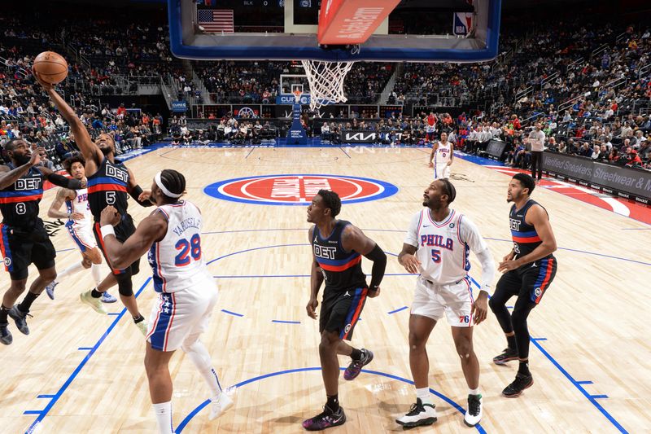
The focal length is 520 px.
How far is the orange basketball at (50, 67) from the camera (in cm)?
457.4
